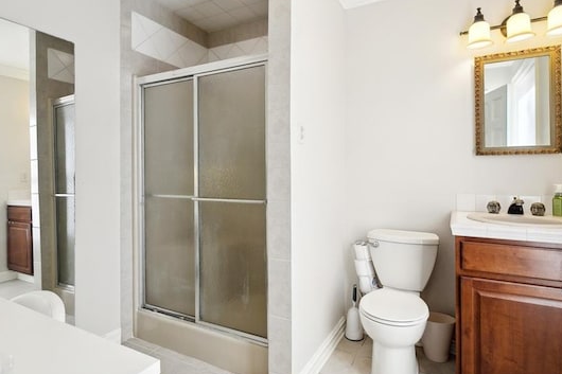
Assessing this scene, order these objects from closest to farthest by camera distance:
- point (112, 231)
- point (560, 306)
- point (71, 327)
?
1. point (71, 327)
2. point (560, 306)
3. point (112, 231)

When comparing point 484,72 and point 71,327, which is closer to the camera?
point 71,327

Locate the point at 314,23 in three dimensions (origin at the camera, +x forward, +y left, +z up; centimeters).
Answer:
(201, -21, 100)

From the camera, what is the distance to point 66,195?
2.07m

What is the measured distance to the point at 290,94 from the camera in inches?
68.1

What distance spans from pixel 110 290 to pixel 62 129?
1.12 meters

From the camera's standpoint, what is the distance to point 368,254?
2337 mm

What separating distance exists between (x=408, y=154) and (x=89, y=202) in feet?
7.24

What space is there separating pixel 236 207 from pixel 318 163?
584 millimetres

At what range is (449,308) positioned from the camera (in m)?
2.34

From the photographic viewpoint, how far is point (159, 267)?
2.45 metres

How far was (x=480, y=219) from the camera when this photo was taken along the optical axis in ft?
6.08

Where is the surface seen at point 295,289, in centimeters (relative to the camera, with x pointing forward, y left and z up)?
(181, -8, -55)

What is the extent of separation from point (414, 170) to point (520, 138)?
0.65 meters

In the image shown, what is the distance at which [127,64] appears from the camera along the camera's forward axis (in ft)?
7.80

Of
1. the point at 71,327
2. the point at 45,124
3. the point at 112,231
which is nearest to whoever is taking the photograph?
the point at 71,327

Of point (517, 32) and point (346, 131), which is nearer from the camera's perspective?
point (517, 32)

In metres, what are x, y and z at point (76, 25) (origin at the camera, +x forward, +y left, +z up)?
(2.06, 1.28, 1.02)

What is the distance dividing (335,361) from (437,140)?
1.63 metres

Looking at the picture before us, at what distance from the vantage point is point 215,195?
7.11ft

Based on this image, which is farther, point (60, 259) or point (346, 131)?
point (346, 131)

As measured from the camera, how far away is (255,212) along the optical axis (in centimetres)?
203

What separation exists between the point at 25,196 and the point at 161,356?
130 centimetres
